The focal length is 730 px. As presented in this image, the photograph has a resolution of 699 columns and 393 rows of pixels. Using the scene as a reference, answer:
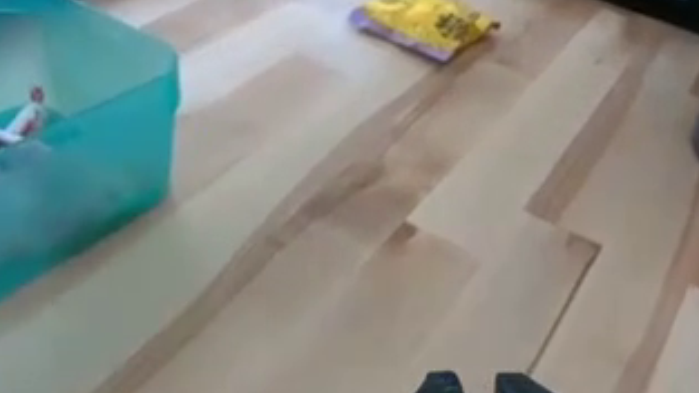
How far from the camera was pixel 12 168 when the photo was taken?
267mm

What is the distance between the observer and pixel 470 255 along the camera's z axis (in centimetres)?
33.1

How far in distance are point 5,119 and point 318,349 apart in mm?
207

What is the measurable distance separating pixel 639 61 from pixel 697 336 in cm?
25.1

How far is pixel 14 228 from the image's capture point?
0.924 feet

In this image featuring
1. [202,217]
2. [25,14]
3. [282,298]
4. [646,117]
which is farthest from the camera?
[646,117]

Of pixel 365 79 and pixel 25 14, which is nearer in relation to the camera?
pixel 25 14

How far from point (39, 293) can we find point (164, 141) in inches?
3.21

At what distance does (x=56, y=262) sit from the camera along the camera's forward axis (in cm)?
30.9

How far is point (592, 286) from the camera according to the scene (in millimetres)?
321

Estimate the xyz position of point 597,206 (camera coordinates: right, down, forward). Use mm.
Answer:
(129, 5, 367)

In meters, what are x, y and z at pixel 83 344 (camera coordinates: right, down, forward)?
(-0.100, 0.057, 0.278)

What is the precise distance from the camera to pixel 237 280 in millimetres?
309

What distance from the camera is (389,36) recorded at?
479 mm

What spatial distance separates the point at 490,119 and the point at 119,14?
241 mm

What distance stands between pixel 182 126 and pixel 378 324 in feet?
0.541

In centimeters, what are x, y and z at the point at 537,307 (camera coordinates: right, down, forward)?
(8.2, 4.8, 30.8)

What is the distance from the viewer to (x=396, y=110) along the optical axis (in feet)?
1.376

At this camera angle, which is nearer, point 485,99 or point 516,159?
point 516,159

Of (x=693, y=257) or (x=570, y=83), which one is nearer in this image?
(x=693, y=257)

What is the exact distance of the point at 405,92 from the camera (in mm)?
435

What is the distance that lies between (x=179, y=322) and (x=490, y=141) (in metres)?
0.201

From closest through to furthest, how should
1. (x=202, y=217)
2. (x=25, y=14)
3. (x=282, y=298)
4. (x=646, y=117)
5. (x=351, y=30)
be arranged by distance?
(x=282, y=298) → (x=202, y=217) → (x=25, y=14) → (x=646, y=117) → (x=351, y=30)
